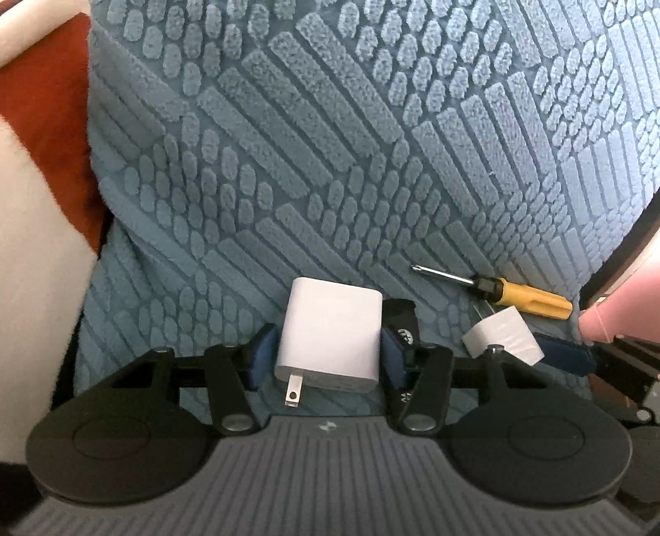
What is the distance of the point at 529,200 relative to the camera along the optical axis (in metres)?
0.129

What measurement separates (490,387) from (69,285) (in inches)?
6.25

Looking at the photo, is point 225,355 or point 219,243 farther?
point 219,243

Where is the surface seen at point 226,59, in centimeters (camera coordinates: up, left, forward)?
(6.3, 3.2, 7.7)

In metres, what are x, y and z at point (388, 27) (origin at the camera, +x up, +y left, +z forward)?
(0.074, -0.019, 0.076)

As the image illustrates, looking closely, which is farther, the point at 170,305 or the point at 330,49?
the point at 170,305

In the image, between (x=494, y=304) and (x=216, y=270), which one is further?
(x=494, y=304)

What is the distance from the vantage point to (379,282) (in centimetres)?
16.2

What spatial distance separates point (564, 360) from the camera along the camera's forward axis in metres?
0.161

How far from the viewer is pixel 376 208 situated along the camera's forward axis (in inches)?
5.07

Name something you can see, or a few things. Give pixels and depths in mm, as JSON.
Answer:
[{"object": "white charger", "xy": [330, 342], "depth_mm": 134}, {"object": "blue textured cloth", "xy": [330, 144], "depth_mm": 106}]

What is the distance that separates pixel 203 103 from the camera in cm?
8.5

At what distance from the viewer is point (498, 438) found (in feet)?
0.166

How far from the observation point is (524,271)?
16.7 centimetres

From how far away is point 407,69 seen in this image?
0.285 ft

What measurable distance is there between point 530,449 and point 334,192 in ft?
0.352

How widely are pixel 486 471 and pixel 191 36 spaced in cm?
13.2

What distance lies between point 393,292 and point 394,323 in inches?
0.79
